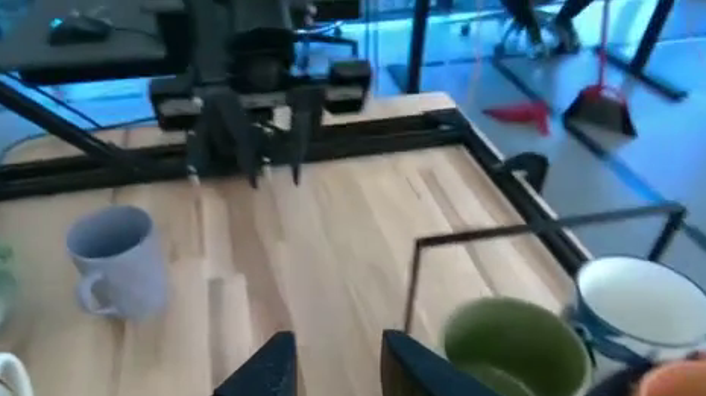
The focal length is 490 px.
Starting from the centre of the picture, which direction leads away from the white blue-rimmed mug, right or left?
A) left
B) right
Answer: A) left
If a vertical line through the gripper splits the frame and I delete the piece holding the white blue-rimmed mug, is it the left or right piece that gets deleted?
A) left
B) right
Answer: B) right
